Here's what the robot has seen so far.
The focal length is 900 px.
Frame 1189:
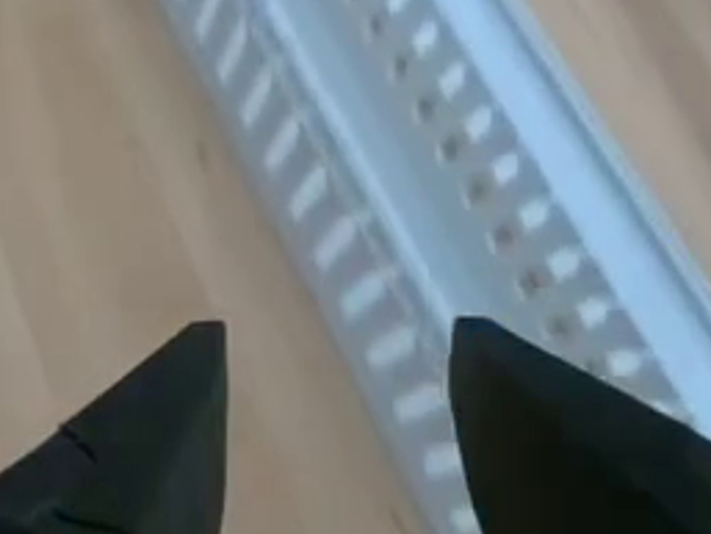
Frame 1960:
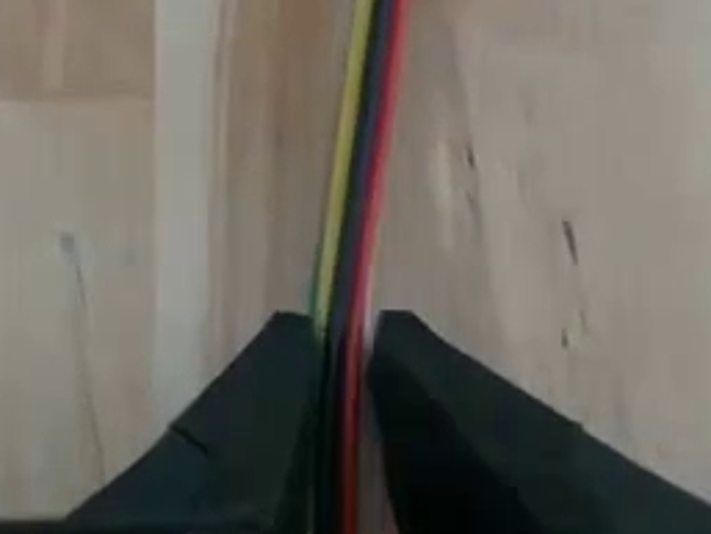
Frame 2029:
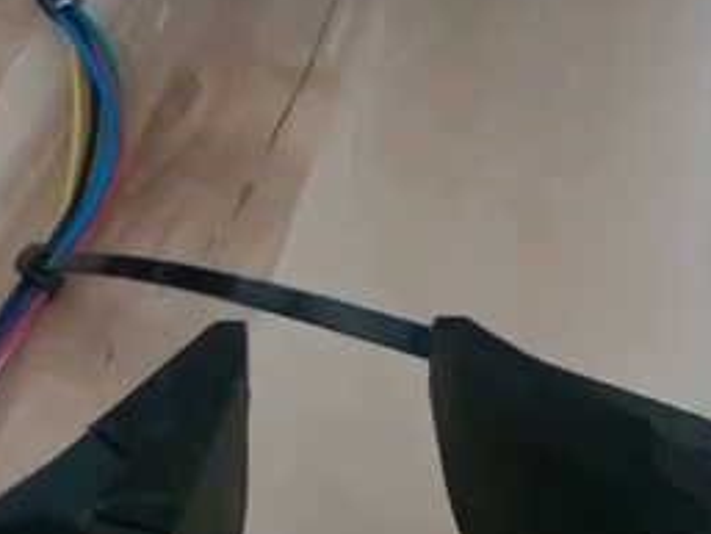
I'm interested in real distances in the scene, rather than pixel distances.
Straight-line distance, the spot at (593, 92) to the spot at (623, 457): 17 centimeters.
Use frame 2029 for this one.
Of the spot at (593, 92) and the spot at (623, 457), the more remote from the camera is the spot at (593, 92).
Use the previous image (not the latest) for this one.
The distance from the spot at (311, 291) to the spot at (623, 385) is 3 centimeters.
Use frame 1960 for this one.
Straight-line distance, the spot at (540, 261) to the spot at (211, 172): 3 centimeters.
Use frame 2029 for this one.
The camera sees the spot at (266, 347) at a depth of 19 centimeters.
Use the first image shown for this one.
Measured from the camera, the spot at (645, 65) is 33 centimeters away.
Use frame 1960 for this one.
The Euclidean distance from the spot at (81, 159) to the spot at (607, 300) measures 6 centimeters.
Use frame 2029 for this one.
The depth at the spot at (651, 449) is 8 centimeters.
